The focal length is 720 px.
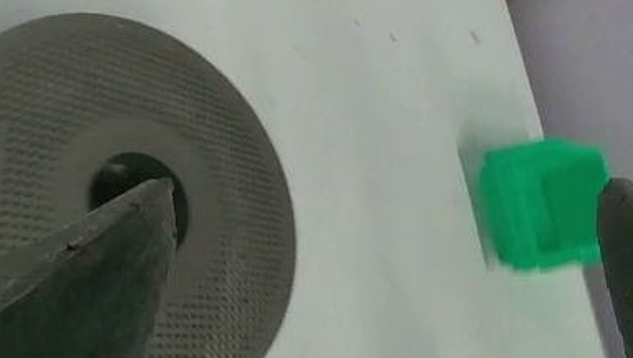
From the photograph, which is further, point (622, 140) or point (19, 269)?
point (622, 140)

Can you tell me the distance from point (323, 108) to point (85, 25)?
257mm

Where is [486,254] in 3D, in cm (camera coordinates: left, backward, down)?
(-16.8, -69.6, 7.3)

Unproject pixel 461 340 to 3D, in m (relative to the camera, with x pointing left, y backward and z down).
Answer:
(-0.128, -0.626, 0.139)

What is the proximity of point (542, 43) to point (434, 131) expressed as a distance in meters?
0.356

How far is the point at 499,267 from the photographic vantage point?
710 millimetres

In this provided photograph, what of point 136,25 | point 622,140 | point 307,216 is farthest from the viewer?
point 622,140

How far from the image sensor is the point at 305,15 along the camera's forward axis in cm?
60.0

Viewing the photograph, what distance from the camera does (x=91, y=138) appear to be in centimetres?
34.2

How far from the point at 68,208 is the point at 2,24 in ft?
0.457

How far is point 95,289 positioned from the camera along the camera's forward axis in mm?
113

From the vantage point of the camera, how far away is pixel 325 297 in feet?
1.705

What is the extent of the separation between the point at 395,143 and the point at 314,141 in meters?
0.108

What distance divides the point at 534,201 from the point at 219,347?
1.768 ft

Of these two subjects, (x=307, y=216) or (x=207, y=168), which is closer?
(x=207, y=168)

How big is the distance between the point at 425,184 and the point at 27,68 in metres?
0.403

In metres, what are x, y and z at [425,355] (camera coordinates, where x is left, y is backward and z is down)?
(-0.089, -0.581, 0.140)

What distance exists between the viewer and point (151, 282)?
13.9cm

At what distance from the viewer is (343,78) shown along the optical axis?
2.011 feet

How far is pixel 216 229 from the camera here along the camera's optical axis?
0.379 meters

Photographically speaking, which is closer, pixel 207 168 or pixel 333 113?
pixel 207 168

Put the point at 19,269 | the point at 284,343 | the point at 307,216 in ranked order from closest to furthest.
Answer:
the point at 19,269 < the point at 284,343 < the point at 307,216

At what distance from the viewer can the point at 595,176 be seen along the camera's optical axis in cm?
78.2
